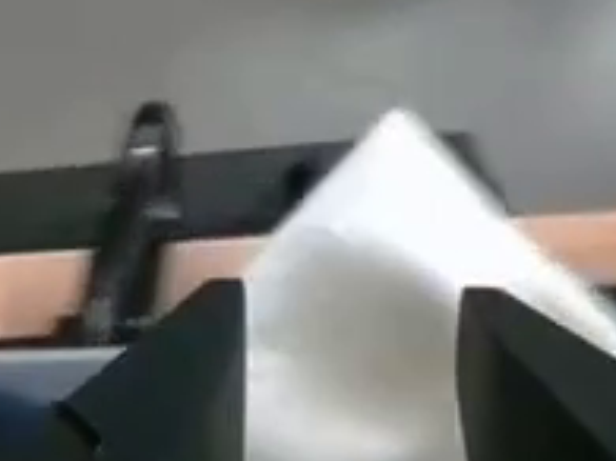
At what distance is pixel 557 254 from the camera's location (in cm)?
24.6

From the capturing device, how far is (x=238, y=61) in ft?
4.063

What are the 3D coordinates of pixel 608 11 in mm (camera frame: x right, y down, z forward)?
(392, -289, 1345)

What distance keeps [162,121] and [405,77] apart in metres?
1.063

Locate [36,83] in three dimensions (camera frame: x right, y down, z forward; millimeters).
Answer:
(-322, -174, 1188)

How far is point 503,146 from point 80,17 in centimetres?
53.9

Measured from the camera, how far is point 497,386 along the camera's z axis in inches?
3.59

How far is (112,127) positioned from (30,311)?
98.3 centimetres

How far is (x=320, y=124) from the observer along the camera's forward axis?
122.0 cm

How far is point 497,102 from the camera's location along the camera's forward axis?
1.265 m

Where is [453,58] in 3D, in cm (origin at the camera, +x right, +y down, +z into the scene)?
(18.0, -21.7, 128.3)

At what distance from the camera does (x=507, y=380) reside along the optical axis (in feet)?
0.290

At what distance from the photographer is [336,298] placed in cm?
14.8

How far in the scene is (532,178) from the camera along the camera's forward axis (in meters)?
1.230

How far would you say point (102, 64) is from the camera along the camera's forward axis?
3.970ft
